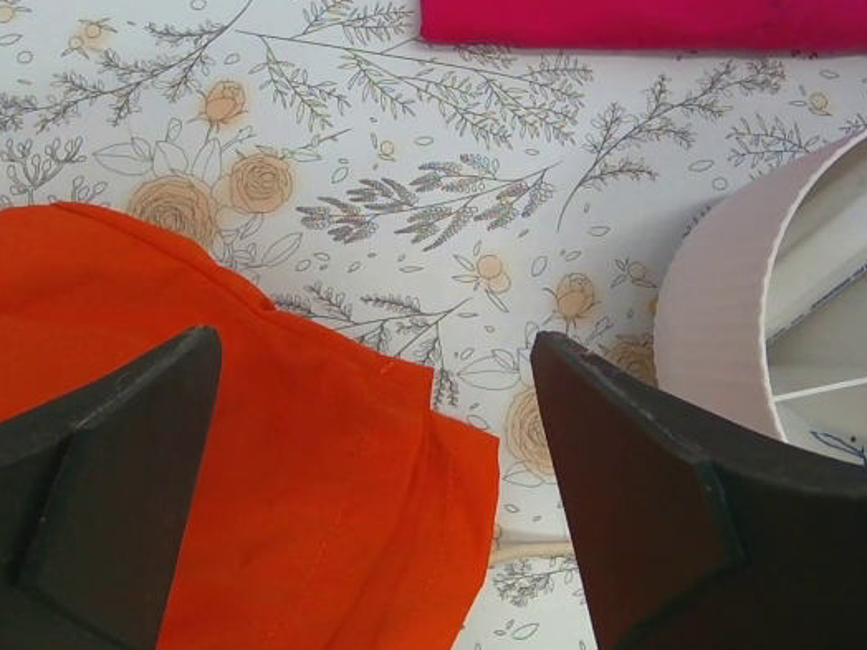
Seen from the camera, the orange cloth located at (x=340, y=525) lies at a depth of 21.9 centimetres.
To bring the tool in line with the orange cloth, nudge it left.
